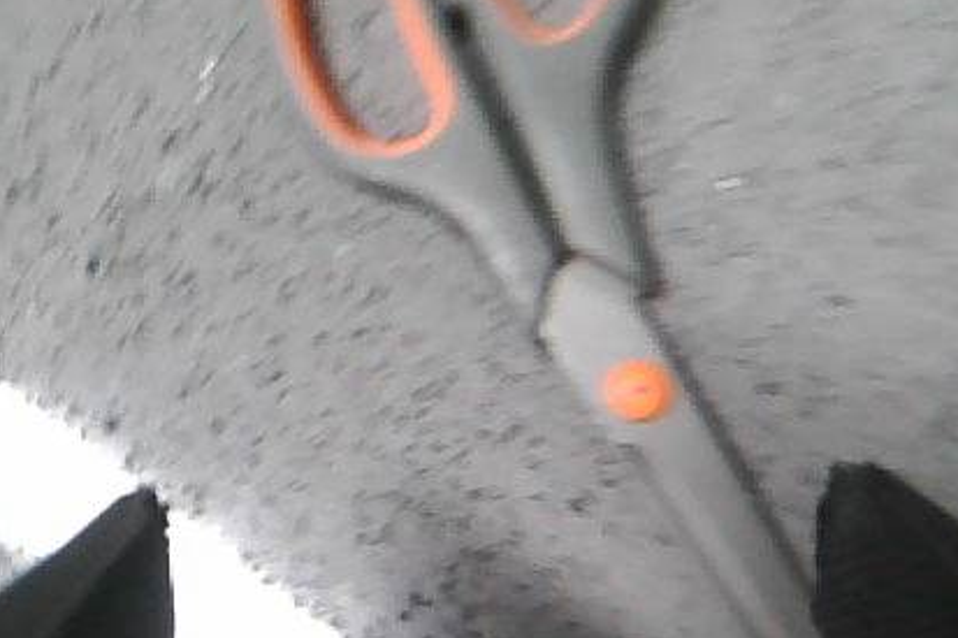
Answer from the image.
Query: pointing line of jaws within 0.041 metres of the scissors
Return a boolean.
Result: True
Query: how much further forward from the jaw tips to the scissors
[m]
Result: About 0.090 metres
